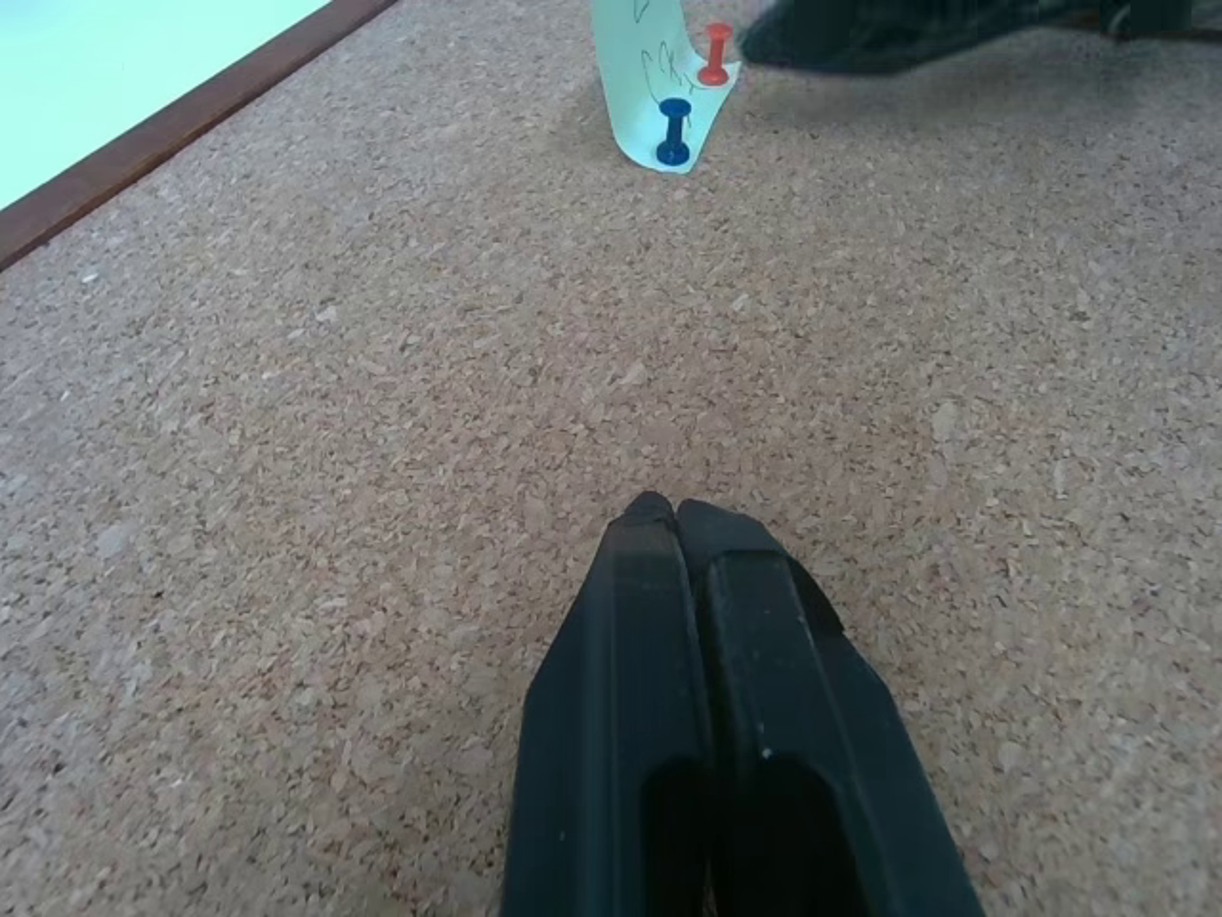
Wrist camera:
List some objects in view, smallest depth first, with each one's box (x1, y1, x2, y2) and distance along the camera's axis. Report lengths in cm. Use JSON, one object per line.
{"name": "blue push pin", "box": [657, 97, 691, 166], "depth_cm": 16.4}
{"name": "light green paper note", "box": [592, 0, 741, 174], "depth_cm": 16.9}
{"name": "red push pin", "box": [697, 23, 733, 86], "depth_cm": 18.2}

